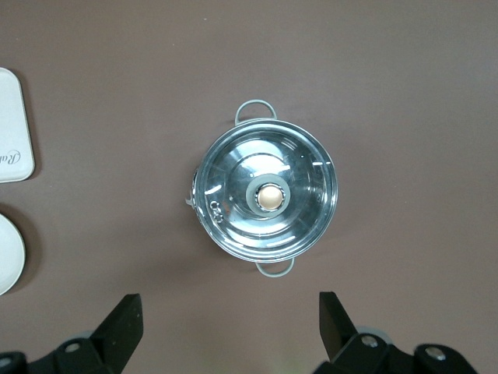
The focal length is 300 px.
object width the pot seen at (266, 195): 10 inches
